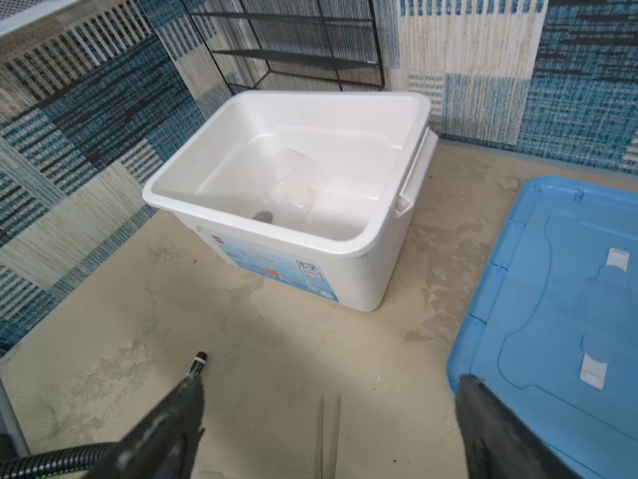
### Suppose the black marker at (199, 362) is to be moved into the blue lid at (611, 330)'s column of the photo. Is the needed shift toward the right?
yes

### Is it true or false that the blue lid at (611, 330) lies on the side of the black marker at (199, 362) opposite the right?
false

